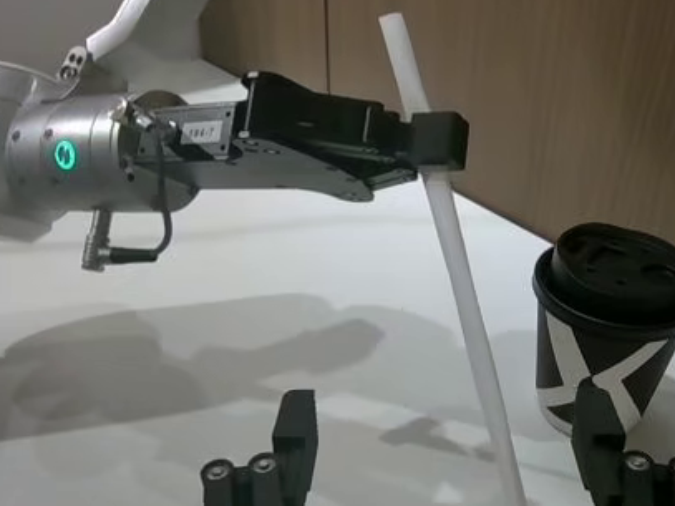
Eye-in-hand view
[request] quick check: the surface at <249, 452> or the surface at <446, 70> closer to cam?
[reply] the surface at <249, 452>
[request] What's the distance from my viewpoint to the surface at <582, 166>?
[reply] about 0.51 metres
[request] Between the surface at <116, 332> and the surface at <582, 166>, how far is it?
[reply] about 0.38 metres
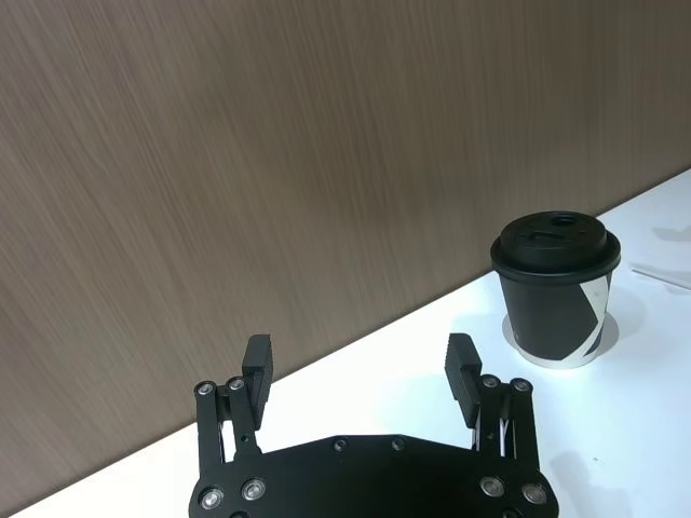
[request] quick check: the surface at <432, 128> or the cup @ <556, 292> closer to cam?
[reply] the cup @ <556, 292>
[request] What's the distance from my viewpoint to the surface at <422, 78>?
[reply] about 0.39 metres
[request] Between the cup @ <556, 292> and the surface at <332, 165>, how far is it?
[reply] about 0.21 metres
